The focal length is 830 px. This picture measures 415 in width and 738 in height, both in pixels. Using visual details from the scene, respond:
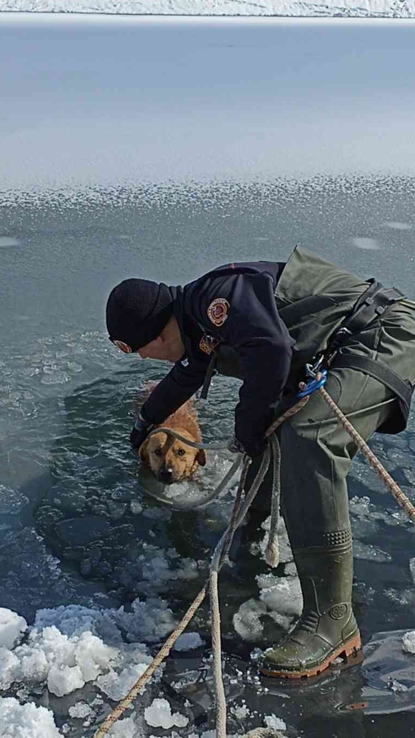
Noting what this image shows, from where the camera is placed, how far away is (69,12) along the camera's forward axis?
199 ft

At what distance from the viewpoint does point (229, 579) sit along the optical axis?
116 inches

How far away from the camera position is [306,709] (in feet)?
7.65

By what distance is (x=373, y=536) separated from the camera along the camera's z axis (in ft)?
10.3

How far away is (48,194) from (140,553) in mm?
5019

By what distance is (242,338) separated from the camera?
246 cm

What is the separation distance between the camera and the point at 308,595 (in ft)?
8.32

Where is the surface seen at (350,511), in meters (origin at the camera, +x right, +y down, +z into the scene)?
(0.57, 0.57, 3.32)

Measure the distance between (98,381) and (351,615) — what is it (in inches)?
89.9

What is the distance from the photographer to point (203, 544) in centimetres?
319

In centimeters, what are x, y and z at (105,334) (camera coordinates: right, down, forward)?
(-62, -21, 499)

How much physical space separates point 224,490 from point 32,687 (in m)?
1.47

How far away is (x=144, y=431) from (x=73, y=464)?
46cm

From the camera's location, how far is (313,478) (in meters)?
2.48

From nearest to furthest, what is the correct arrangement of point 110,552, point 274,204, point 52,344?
1. point 110,552
2. point 52,344
3. point 274,204

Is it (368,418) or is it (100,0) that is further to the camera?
(100,0)

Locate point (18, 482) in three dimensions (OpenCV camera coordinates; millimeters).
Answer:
(-815, 487, 3548)

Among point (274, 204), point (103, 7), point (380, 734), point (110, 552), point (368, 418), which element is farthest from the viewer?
point (103, 7)

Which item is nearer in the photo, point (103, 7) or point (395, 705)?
point (395, 705)

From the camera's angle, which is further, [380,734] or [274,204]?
[274,204]

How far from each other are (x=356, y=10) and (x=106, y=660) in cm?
6943

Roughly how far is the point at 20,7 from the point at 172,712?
6742 cm

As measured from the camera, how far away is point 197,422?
418 centimetres
